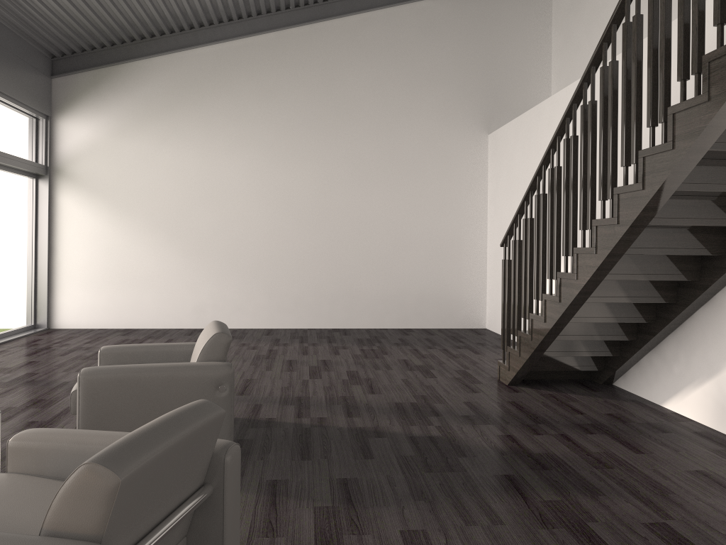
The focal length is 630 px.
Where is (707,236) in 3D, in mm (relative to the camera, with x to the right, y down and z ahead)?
(2205, -74, 4025)

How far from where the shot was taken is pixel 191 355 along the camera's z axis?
4304 mm

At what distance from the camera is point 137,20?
8.51 metres

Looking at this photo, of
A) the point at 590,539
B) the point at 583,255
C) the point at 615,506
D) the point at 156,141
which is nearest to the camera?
the point at 590,539

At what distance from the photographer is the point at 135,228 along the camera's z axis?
926 centimetres

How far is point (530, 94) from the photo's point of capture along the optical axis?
386 inches

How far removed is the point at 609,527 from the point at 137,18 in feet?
27.1

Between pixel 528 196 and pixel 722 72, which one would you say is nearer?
pixel 722 72

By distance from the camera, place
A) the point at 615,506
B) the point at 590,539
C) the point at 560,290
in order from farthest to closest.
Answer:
1. the point at 560,290
2. the point at 615,506
3. the point at 590,539

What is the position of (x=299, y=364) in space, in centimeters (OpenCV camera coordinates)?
(-66, 121, 656)

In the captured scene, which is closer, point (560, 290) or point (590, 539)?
point (590, 539)

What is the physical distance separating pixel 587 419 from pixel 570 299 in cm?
92

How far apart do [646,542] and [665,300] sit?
2.36 metres

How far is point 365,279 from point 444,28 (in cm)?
407

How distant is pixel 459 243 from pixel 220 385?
6599 millimetres

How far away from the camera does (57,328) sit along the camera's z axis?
916cm

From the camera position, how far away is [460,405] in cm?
490

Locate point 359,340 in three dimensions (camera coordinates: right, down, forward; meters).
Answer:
(-0.04, 1.22, 8.34)

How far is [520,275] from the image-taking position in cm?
542

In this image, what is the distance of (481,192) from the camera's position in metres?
9.74

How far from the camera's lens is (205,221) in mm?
9349

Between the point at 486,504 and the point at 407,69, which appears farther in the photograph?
the point at 407,69

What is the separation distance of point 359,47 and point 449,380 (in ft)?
18.8
